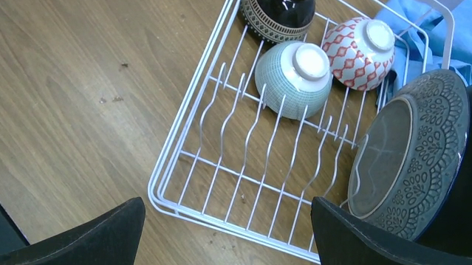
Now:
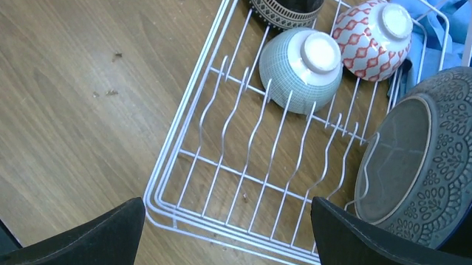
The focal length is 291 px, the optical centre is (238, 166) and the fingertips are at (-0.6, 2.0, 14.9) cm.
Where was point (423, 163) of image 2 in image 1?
[407, 153]
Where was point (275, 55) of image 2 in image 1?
[269, 65]
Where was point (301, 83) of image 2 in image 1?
[294, 89]
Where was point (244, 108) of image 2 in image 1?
[241, 114]
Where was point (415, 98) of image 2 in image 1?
[399, 99]
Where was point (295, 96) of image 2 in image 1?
[289, 101]
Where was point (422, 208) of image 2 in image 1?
[408, 194]
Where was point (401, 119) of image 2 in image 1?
[387, 119]
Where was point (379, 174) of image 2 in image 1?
[369, 173]
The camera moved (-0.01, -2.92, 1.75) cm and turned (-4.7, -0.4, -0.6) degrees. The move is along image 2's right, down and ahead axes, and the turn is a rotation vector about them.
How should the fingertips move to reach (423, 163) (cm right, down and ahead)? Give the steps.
In image 1: (407, 153)
Lens distortion: small
Corrected for the turn = (407, 153) rotated by (4.7, 0.4, 0.6) degrees = (411, 131)
Shift in y = 131 − 163 = -32 px
Pixels from centre = 131 − 166 = -35 px
Depth = (focal length × move down − pixels from centre × move ahead) / shift = (291 × (-2.92) − (-35) × 1.75) / (-32) = (-849.72 − (-61.25)) / (-32) = -788.47 / (-32) = 24.6 cm
Right of the camera ≈ 15.8 cm
Down from the camera ≈ -0.2 cm
Offset = (right, down, depth) − fingertips = (15.8, -0.2, 24.6) − (-0.6, 2.0, 14.9) = (16.4, -2.2, 9.7) cm
Is that point where the fingertips would close? no
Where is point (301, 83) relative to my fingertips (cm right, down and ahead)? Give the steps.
In image 1: (294, 89)
Lens distortion: small
Corrected for the turn = (294, 89) rotated by (4.7, 0.4, 0.6) degrees = (299, 63)
Shift in y = 63 − 83 = -20 px
Pixels from centre = 63 − 166 = -103 px
Depth = (focal length × move down − pixels from centre × move ahead) / shift = (291 × (-2.92) − (-103) × 1.75) / (-20) = (-849.72 − (-180.25)) / (-20) = -669.47 / (-20) = 33.5 cm
Right of the camera = (x − centre x) × depth / focal length = (301 − 238) × 33.5 / 291 = 7.3 cm
Down from the camera = (y − centre y) × depth / focal length = (83 − 166) × 33.5 / 291 = -9.6 cm
Offset = (right, down, depth) − fingertips = (7.3, -9.6, 33.5) − (-0.6, 2.0, 14.9) = (7.9, -11.6, 18.6) cm
Is that point where the fingertips would close? no
